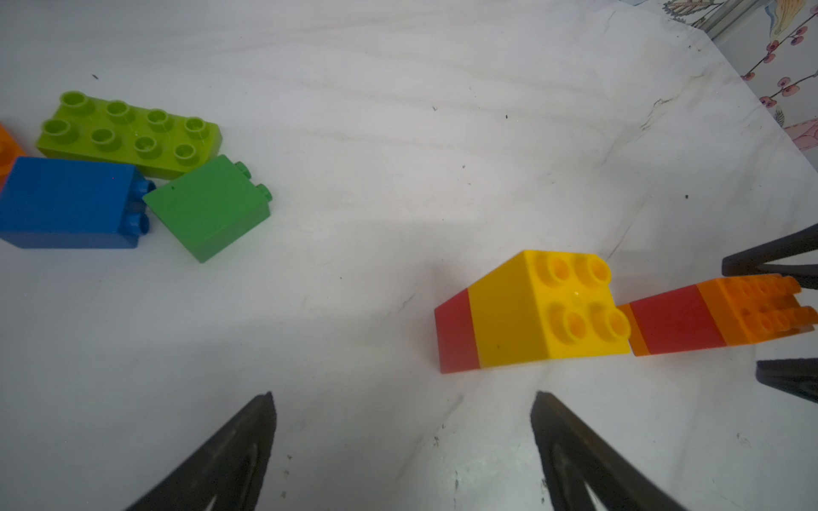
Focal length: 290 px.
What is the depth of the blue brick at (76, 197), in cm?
11.1
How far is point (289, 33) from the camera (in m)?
0.207
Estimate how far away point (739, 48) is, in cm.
54.5
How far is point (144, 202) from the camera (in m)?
0.121
